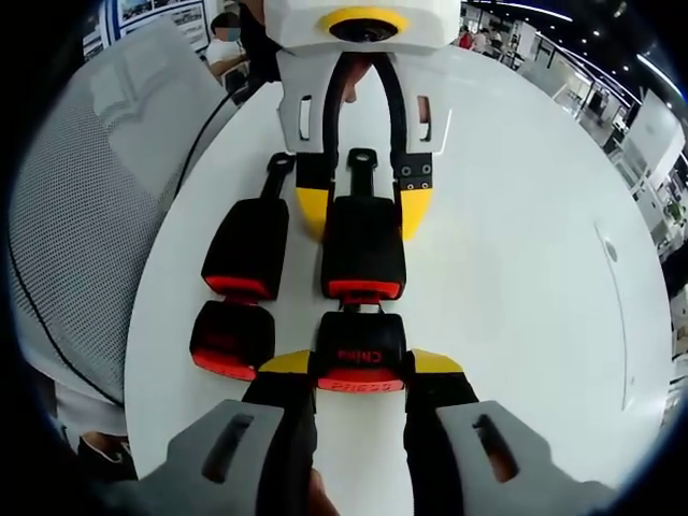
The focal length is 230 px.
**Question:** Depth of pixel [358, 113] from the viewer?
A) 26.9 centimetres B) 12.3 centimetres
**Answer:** A)

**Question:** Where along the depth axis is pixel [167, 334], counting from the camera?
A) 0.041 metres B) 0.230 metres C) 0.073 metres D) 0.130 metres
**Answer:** D)

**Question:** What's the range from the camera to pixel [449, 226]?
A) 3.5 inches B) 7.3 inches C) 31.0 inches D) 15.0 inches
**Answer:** B)

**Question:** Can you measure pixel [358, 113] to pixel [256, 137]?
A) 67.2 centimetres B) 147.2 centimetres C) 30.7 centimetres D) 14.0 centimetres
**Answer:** D)

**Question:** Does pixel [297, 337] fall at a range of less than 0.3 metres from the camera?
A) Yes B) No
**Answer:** A)

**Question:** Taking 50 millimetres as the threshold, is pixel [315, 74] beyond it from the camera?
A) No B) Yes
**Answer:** B)

